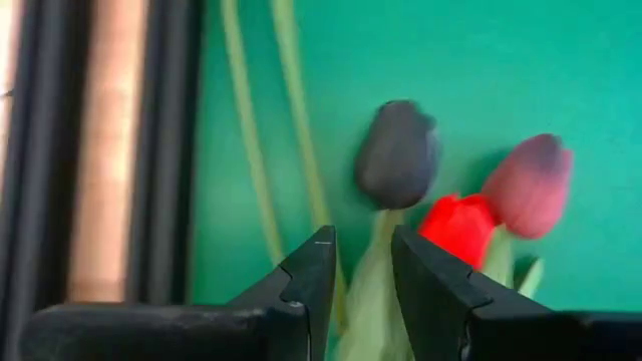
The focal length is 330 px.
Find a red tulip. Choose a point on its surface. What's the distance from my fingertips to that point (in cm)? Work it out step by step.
Where the fingertips would meet: at (353, 240), depth ≈ 11.0 cm
Red tulip: at (457, 226), depth ≈ 13.0 cm
Forward = object depth - fingertip depth = 13.0 - 11.0 = 2.0 cm
Right of the fingertips ≈ 4.4 cm
Down from the fingertips ≈ -0.2 cm
Total distance = sqrt(forward^2 + right^2 + down^2) = sqrt(2.0^2 + 4.4^2 + (-0.2)^2) = 4.8 cm
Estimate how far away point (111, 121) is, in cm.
15.2
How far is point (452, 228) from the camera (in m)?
0.130
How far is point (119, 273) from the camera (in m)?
0.143
